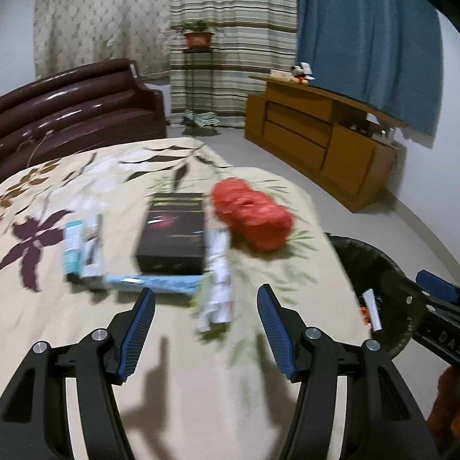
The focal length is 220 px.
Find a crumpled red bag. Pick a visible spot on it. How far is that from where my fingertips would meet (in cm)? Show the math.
Where the fingertips would meet: at (205, 294), depth ~ 13.1 cm
Crumpled red bag: at (251, 217), depth ~ 17.2 cm
Forward = object depth - fingertip depth = 17.2 - 13.1 = 4.1 cm
Right of the fingertips ~ 3.7 cm
Down from the fingertips ~ -5.1 cm
Straight-line distance = sqrt(forward**2 + right**2 + down**2) = sqrt(4.1**2 + 3.7**2 + (-5.1)**2) = 7.5 cm
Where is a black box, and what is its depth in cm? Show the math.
Pixel: (174, 232)
Edges: (141, 233), (204, 234)
Size in pixels = sqrt((204 - 141)**2 + (234 - 233)**2) = 63 px
True size ~ 5.3 cm
Distance = focal length * true size / size in pixels = 220 * 5.3 / 63 = 18.5 cm
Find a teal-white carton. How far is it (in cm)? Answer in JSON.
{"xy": [73, 250], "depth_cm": 17.2}
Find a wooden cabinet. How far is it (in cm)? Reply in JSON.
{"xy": [319, 134], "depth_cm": 120.1}
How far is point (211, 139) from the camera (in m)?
2.00
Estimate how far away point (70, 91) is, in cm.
148.2
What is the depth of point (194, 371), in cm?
11.9
